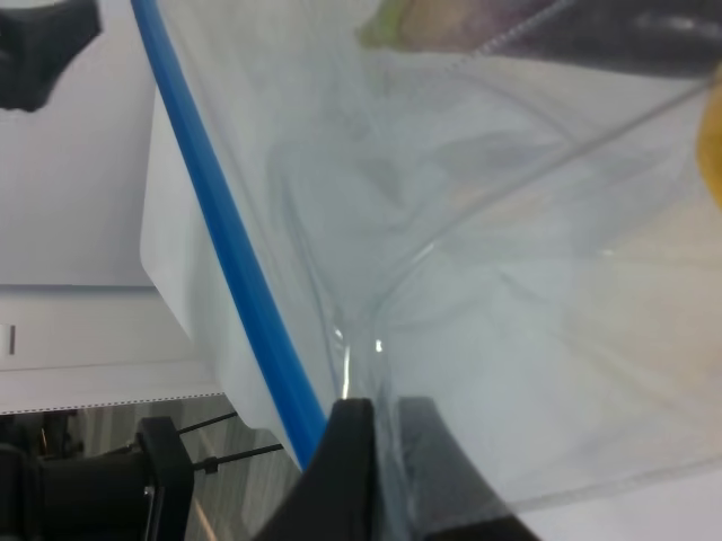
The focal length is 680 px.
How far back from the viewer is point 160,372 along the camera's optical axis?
63.60 inches

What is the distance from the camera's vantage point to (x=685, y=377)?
0.859 ft

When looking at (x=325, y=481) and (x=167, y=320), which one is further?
(x=167, y=320)

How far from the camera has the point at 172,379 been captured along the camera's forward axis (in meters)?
1.651

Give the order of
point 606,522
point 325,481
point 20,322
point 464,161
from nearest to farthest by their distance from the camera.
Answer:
point 325,481 < point 606,522 < point 464,161 < point 20,322

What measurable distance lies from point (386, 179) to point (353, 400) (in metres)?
0.317

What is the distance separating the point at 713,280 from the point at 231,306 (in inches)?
17.18

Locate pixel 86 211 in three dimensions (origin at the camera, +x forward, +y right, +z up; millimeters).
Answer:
(945, -375, 88)

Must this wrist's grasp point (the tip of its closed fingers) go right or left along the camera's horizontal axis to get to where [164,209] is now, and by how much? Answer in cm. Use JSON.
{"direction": "left", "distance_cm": 23.5}

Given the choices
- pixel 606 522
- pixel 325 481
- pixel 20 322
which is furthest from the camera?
pixel 20 322

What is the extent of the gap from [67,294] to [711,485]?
133.9 centimetres

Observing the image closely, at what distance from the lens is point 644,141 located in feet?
0.923

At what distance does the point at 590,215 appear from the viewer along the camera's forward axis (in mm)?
301

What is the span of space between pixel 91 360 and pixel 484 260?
1344 mm

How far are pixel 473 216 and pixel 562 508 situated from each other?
0.149m

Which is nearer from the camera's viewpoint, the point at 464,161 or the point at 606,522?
the point at 606,522

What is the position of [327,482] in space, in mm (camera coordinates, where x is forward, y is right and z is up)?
(88, -4, -27)

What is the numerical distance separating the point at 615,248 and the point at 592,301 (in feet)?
0.081

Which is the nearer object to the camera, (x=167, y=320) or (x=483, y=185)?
(x=483, y=185)

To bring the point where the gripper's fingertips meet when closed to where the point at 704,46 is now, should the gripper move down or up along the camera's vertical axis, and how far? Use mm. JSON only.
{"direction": "up", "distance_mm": 116}

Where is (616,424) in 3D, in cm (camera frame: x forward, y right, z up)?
(28.2, 10.6, -6.2)

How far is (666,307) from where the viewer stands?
0.270 meters

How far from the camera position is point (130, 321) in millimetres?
1479

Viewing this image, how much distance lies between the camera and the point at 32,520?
54.8 centimetres

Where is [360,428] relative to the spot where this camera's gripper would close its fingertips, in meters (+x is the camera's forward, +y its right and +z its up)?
(-0.017, -0.004, 0.007)

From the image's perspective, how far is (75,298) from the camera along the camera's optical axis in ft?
4.538

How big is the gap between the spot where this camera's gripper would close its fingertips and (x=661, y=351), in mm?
189
